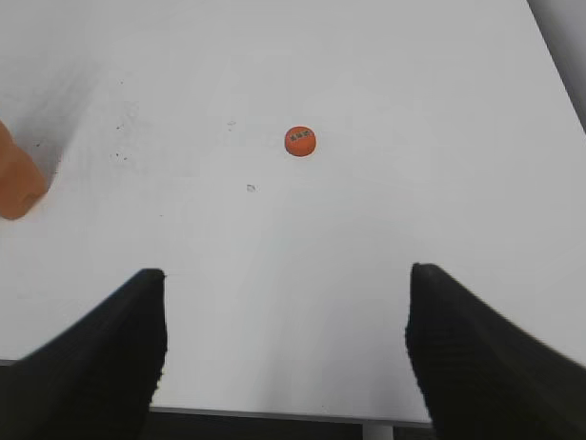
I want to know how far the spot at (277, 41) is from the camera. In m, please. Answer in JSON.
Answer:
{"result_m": 0.530}
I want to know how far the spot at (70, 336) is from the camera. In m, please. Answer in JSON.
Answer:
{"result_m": 0.087}
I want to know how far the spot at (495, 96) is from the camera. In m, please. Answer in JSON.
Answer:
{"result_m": 0.477}
